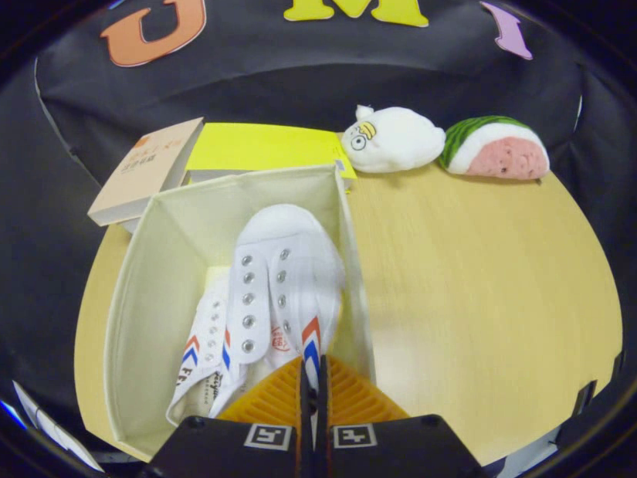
**Question:** Compute the norm of the vector from the surface at (x=462, y=357) to the storage box at (x=154, y=282). Use millimeters.
**Answer:** About 350 millimeters

**Question:** Identify the one closer to the camera: the wooden table at (x=478, y=296) or the storage box at (x=154, y=282).
**Answer:** The storage box

**Question:** Find the depth of the surface at (x=381, y=418). Use millimeters.
**Answer:** About 68 millimeters

**Question:** Between the surface at (x=255, y=185) and the surface at (x=303, y=96), which is further from where the shot was taken?
**Answer:** The surface at (x=303, y=96)

**Question:** Need the camera-distance difference: the surface at (x=499, y=300) minus the surface at (x=462, y=357). Use millimeters.
**Answer:** About 44 millimeters

**Question:** Which would the camera see as farther away: the surface at (x=426, y=309) or the surface at (x=235, y=132)?
**Answer:** The surface at (x=235, y=132)

**Question:** how far is the wooden table at (x=478, y=296) from the surface at (x=255, y=185) in real life
Use millimeters.
**Answer:** About 315 millimeters

